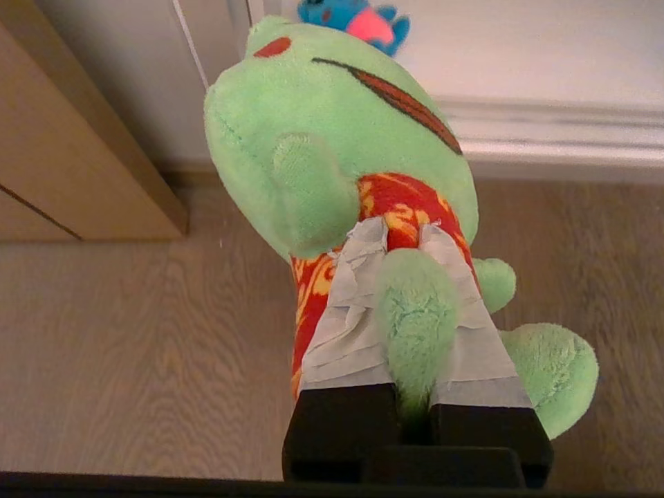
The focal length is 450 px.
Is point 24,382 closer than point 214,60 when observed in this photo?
No

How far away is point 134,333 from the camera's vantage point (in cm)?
66.1

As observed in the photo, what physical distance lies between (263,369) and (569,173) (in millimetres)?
593

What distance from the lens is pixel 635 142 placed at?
71.1 cm

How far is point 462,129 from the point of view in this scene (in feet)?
2.303

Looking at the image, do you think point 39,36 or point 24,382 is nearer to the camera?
point 39,36

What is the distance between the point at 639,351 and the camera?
2.213 ft

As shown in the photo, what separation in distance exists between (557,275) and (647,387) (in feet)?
0.698

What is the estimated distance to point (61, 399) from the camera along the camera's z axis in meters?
0.633

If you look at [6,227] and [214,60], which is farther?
[6,227]

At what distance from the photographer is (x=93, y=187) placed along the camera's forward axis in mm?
522

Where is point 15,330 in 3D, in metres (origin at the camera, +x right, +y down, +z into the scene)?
(-0.453, 0.117, 0.659)

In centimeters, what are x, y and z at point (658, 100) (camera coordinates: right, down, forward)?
(54.9, -25.0, 72.6)

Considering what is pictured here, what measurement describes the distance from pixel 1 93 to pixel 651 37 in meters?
0.954

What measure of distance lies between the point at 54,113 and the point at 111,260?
0.343m

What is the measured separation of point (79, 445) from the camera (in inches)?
24.28

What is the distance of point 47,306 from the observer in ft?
2.196

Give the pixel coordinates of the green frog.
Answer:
(339, 139)
